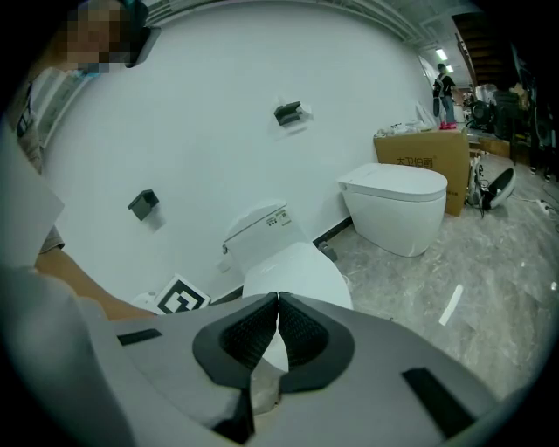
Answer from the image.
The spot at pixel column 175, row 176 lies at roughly 68.7 centimeters from the camera.
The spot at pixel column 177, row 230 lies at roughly 78.2 centimeters from the camera.
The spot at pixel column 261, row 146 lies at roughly 79.0 centimeters from the camera.
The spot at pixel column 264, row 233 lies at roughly 63.3 centimeters from the camera.
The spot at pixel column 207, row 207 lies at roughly 80.5 centimeters from the camera.
